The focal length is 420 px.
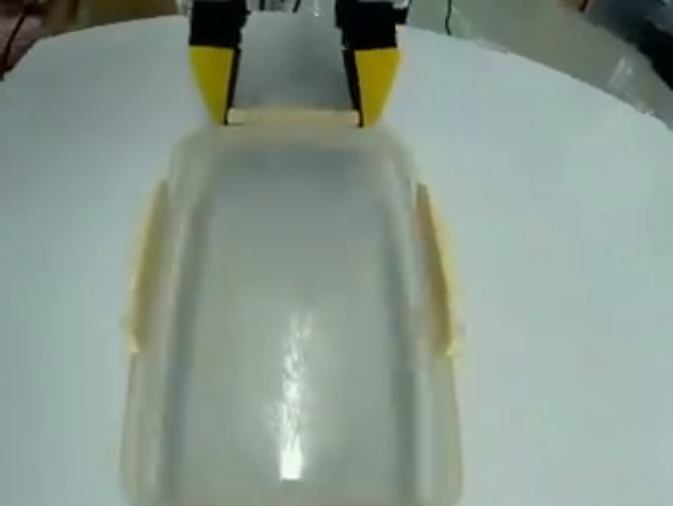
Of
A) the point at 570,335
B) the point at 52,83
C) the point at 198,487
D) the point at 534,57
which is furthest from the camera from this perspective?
the point at 534,57

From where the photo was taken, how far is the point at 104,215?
0.712 feet

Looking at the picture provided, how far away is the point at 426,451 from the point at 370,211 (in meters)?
0.122

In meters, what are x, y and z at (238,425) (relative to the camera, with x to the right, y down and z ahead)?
(-0.037, 0.065, 0.147)

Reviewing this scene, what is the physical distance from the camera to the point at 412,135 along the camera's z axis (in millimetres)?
288

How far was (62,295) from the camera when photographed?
186 millimetres

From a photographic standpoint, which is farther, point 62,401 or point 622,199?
point 622,199

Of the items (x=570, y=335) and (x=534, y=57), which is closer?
(x=570, y=335)

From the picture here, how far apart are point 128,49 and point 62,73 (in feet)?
0.213

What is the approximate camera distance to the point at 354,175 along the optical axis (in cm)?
23.2

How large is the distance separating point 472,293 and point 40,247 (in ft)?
0.803

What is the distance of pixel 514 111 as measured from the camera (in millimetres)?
339

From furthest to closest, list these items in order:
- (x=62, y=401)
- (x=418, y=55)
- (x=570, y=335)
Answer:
(x=418, y=55)
(x=570, y=335)
(x=62, y=401)

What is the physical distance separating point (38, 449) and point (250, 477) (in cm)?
10.5

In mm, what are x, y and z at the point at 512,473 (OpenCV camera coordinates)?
(88, 99, 169)

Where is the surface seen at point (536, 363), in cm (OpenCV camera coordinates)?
(10.9, 5.4, 20.4)

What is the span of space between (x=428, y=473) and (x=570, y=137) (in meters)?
0.324

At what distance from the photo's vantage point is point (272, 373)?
0.531ft

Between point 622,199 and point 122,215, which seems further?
point 622,199

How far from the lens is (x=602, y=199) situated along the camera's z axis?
29.7 cm

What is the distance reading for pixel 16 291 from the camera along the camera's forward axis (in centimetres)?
18.3

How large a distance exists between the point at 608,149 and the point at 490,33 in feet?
8.295

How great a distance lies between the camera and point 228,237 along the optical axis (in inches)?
8.01
